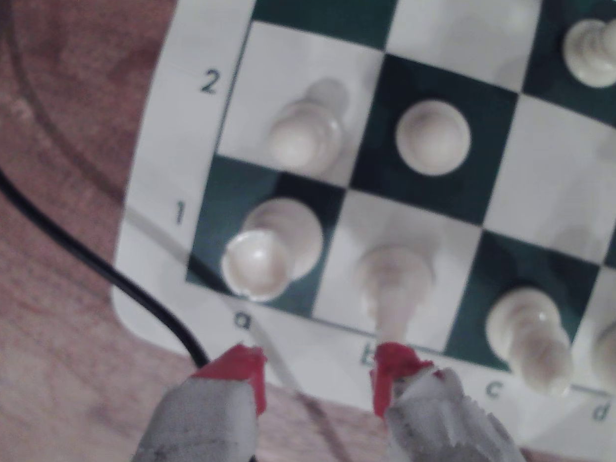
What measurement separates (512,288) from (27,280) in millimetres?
150

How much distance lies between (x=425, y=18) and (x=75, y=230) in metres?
0.119

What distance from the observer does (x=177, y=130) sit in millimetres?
165

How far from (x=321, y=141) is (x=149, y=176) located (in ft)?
0.191

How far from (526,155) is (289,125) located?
2.57 inches

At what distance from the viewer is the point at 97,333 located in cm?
18.2

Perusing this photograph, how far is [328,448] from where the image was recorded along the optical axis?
177 millimetres

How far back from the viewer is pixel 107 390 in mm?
185

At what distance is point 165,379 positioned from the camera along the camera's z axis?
181mm

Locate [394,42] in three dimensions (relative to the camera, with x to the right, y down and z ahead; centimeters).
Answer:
(2.3, -5.0, 15.4)

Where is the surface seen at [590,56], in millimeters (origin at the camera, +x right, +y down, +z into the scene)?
(73, -46, 138)

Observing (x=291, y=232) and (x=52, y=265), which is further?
(x=52, y=265)

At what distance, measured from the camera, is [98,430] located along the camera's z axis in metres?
0.189

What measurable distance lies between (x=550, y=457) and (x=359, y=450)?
0.061m

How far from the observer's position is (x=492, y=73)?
15.1 cm

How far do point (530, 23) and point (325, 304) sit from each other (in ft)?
0.318

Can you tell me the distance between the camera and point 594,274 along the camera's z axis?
15.6cm

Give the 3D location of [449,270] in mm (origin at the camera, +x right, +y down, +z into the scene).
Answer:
(38, 11, 162)

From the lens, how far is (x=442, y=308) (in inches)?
6.46
